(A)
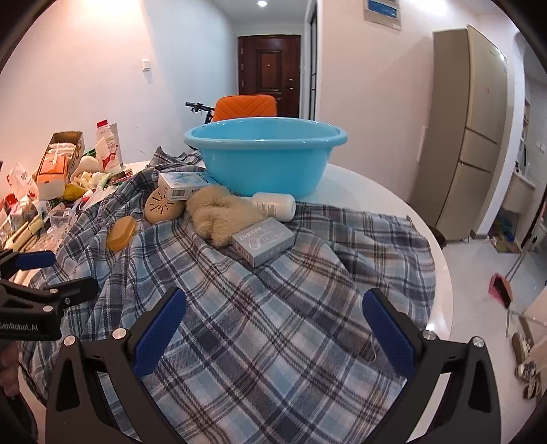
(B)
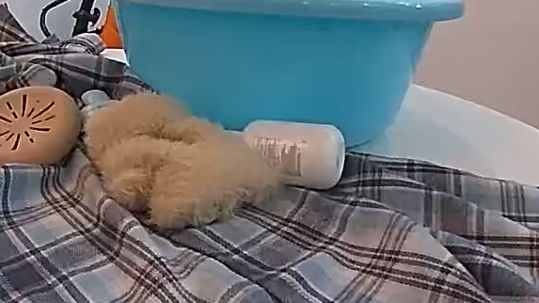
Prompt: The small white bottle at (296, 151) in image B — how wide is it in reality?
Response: About 5.0 cm

